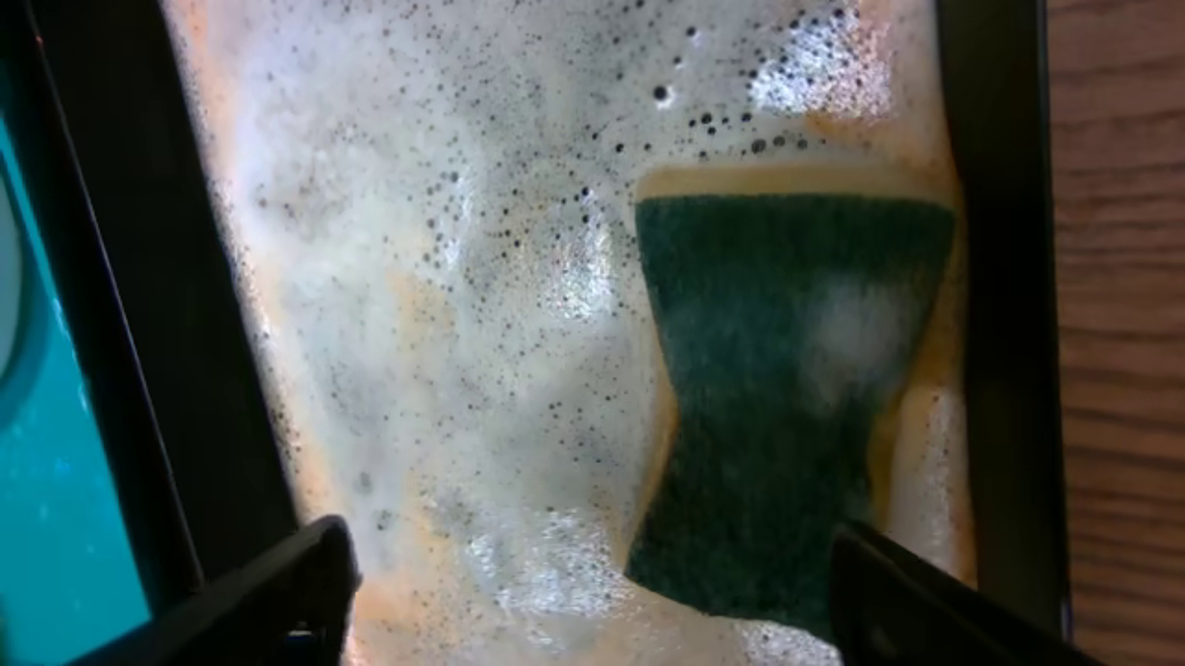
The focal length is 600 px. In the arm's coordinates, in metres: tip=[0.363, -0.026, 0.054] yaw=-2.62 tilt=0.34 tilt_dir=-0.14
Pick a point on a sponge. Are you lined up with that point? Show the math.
Sponge: pixel (791, 276)
Where the gripper would land: (643, 434)
Offset right in the picture ≈ 0.029 m
Offset up in the picture ≈ 0.041 m
Picture right, in the arm's axes = (cos(yaw), sin(yaw)) = (cos(-2.62), sin(-2.62)) = (-0.867, -0.498)
Picture up, in the arm's axes = (-sin(yaw), cos(yaw)) = (0.498, -0.867)
Move = offset right × picture right + offset up × picture up = 0.029 × (-0.867, -0.498) + 0.041 × (0.498, -0.867) = (-0.005, -0.050) m
New position = tip + move = (0.363, -0.026) + (-0.005, -0.050) = (0.358, -0.076) m
Distance to move = √((-0.005)² + (-0.050)²) = 0.050 m
Lined up (within 0.02 m)? 0.050 ≥ 0.02, so no
